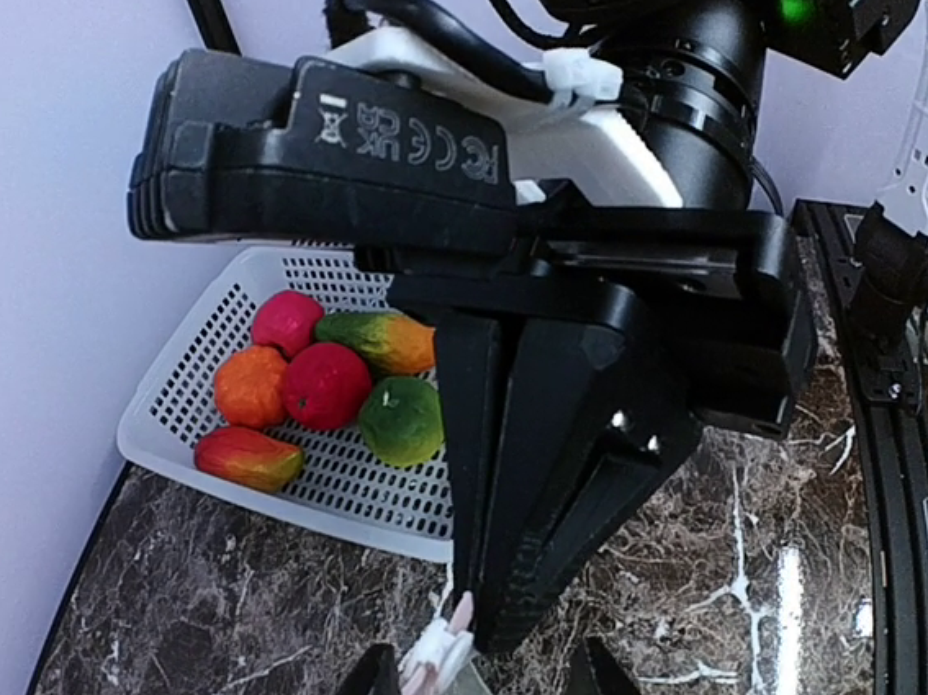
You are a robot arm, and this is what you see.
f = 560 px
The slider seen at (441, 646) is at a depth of 11.4 cm.
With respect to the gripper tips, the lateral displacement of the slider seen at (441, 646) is 0.9 cm left.
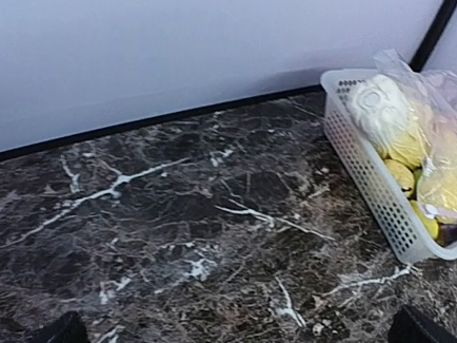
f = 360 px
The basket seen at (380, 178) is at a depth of 46.1 cm.
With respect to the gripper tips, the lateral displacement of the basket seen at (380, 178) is 19.7 cm right.
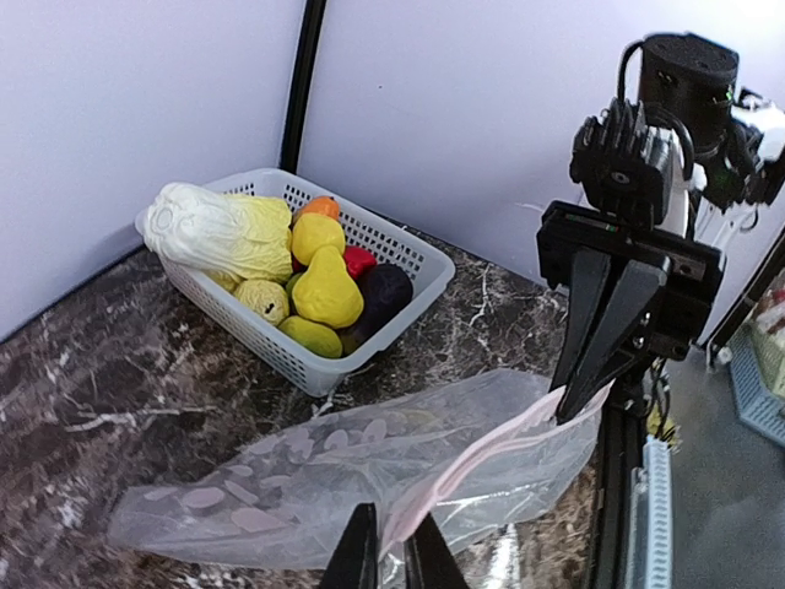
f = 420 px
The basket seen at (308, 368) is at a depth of 38.7 cm.
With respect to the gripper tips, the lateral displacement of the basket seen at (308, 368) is 7.3 cm left.
